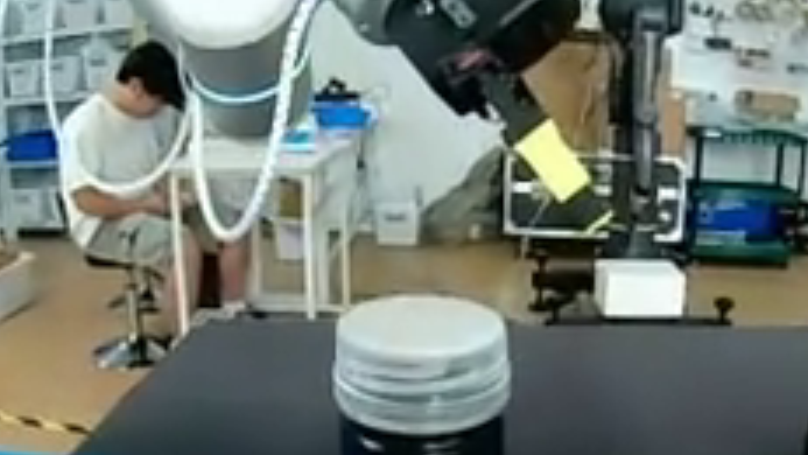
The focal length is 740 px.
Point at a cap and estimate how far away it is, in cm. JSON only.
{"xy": [417, 365], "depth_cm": 15.1}
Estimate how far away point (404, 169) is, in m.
4.317
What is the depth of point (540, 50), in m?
0.473
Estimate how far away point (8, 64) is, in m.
3.955
